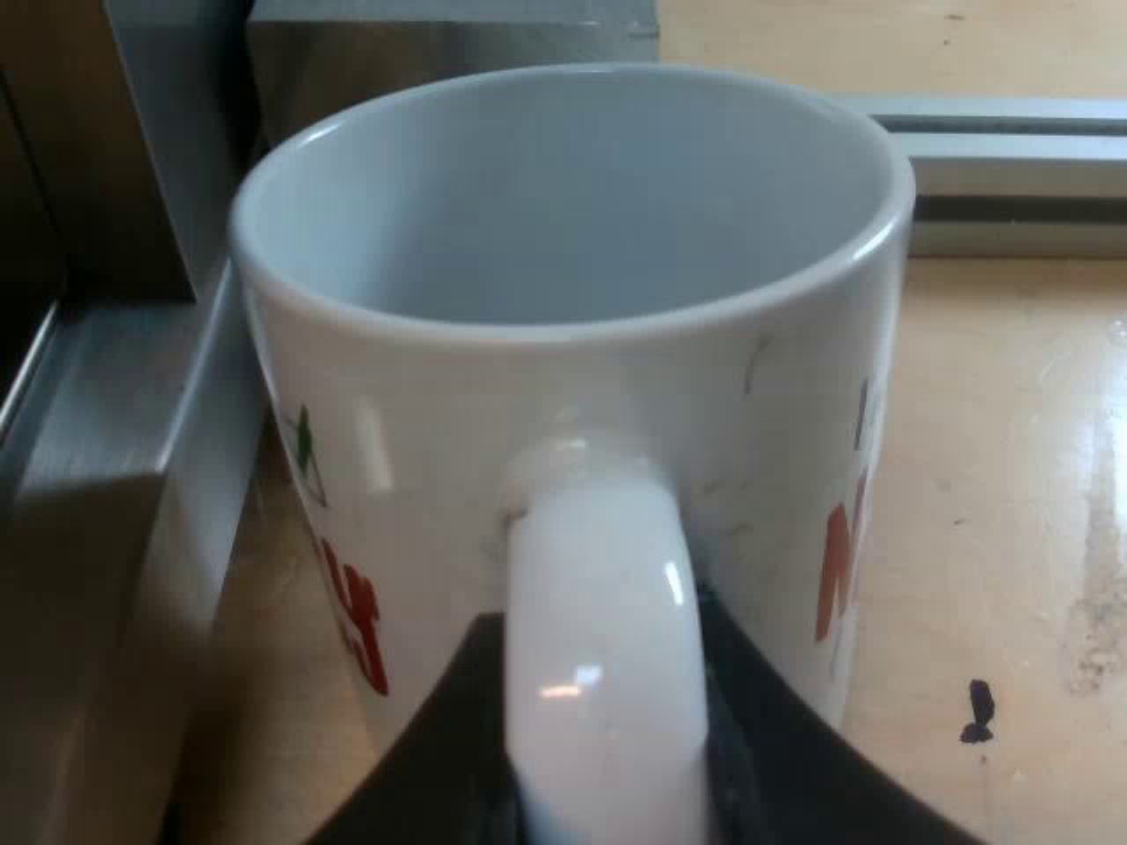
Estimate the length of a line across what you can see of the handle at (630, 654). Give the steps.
Actual size ~ 1.6 cm
Edge pixels: (506, 656), (701, 653)
Size in pixels = sqrt((701 - 506)**2 + (656 - 653)**2) = 195 px
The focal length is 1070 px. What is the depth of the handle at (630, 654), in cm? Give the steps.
Distance from the camera = focal length * actual size / size in pixels = 1070 * 1.6 / 195 = 8.8 cm
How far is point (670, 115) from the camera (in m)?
0.157
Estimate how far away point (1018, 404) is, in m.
0.250
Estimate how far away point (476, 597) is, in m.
0.118
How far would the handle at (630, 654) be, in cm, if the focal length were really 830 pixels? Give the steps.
Distance from the camera = focal length * actual size / size in pixels = 830 * 1.6 / 195 = 6.8 cm
